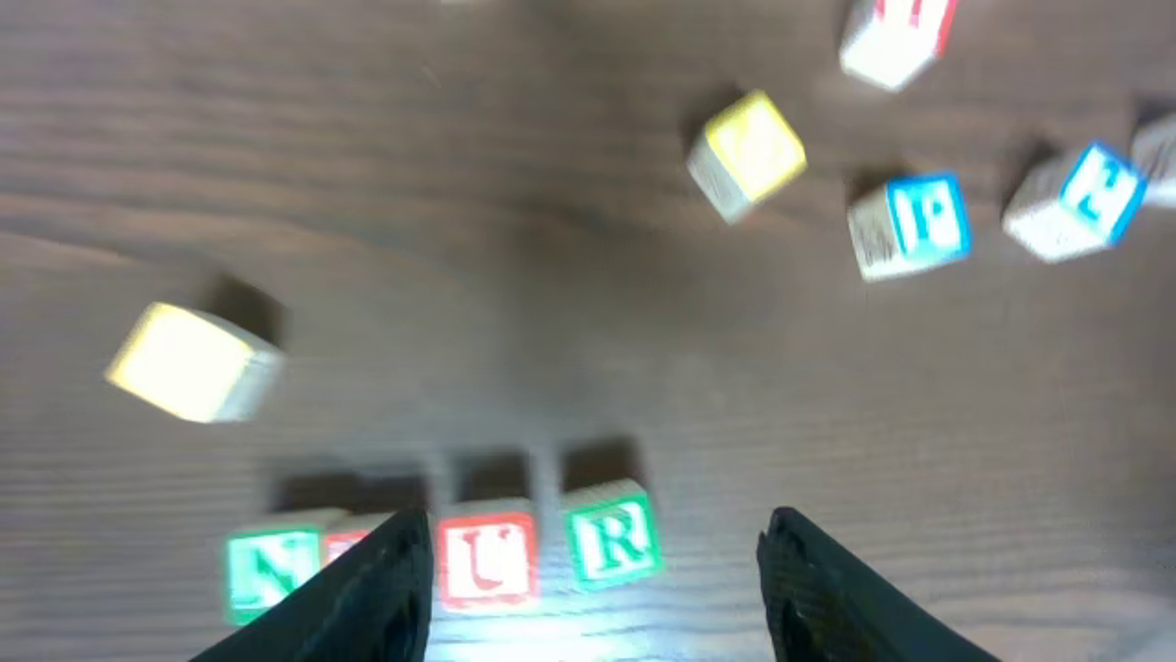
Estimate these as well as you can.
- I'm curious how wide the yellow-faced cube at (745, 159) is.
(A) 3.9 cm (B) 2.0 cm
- A
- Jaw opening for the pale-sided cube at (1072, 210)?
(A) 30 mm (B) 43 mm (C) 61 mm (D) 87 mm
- B
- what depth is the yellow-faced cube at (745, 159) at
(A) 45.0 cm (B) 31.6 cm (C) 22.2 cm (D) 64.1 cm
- C
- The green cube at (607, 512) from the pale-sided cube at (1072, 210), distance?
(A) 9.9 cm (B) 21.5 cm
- B
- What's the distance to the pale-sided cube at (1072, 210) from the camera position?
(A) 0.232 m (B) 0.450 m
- A
